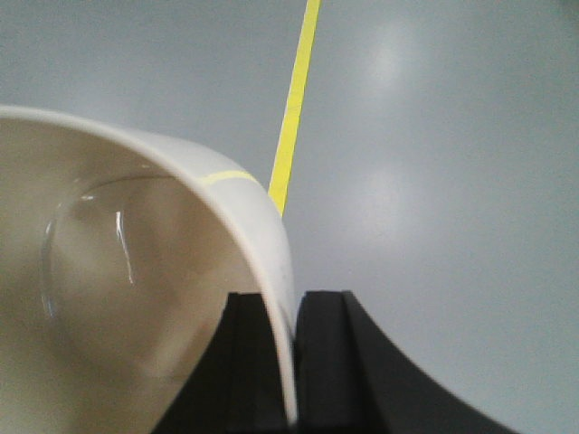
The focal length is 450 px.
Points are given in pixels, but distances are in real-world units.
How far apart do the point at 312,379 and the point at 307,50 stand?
1.782 m

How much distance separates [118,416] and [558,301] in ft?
4.105

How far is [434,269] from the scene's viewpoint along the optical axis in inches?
46.69

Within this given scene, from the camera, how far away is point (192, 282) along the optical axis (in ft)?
0.657

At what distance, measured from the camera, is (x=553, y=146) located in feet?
4.975

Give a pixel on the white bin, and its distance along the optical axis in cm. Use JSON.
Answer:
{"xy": [137, 272], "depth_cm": 20.0}

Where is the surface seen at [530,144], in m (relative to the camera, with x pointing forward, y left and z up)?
(1.512, -0.810, 0.195)

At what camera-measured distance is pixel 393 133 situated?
149.5cm

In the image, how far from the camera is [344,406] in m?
0.082

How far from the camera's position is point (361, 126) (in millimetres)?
1506

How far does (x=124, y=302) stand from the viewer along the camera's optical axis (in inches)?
7.81

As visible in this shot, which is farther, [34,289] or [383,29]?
[383,29]

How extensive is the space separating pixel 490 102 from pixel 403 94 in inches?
12.44

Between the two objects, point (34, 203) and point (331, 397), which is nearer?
point (331, 397)

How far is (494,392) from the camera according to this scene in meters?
1.012

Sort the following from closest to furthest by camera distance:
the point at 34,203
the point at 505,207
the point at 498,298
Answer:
the point at 34,203, the point at 498,298, the point at 505,207

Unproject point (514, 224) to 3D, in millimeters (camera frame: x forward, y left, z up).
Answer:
(1297, -648, -65)

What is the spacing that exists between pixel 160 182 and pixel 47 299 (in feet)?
0.219
